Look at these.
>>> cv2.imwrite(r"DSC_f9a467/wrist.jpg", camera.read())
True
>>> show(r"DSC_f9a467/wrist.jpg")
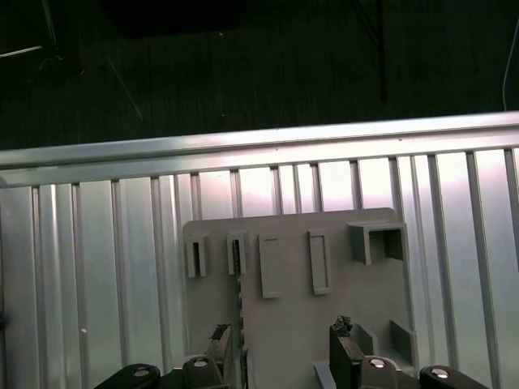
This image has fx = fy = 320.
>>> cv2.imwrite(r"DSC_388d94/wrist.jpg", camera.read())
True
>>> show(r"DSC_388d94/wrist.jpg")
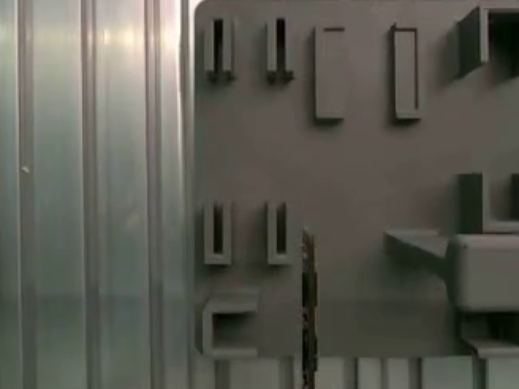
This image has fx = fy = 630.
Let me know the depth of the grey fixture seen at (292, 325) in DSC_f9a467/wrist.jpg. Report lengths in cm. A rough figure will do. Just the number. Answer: 31
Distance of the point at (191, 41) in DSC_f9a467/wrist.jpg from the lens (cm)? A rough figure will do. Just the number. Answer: 115
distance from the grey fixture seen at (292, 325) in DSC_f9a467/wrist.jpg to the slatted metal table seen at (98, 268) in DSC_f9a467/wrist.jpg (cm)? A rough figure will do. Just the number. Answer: 20
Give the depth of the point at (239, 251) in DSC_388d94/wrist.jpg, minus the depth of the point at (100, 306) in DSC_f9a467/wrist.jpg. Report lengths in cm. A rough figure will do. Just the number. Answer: 7
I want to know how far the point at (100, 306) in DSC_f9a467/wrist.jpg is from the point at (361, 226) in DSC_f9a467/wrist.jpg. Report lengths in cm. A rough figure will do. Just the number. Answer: 26
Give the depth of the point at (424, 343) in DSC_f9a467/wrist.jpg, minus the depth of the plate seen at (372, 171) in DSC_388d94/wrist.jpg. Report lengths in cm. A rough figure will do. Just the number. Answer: -6
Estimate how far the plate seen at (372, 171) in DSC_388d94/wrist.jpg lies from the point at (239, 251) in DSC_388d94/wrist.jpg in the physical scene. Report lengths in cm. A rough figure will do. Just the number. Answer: 9
